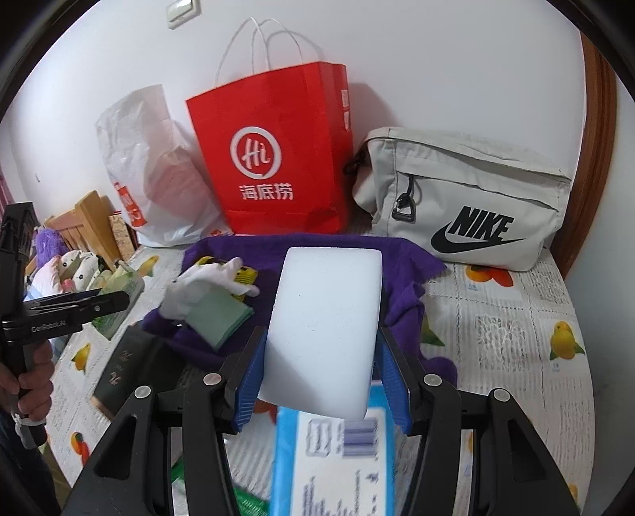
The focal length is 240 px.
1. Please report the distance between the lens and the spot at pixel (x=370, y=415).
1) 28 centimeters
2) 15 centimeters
2
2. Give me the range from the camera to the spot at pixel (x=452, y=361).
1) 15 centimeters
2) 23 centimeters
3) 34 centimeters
2
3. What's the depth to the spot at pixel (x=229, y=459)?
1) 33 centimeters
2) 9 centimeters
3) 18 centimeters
3
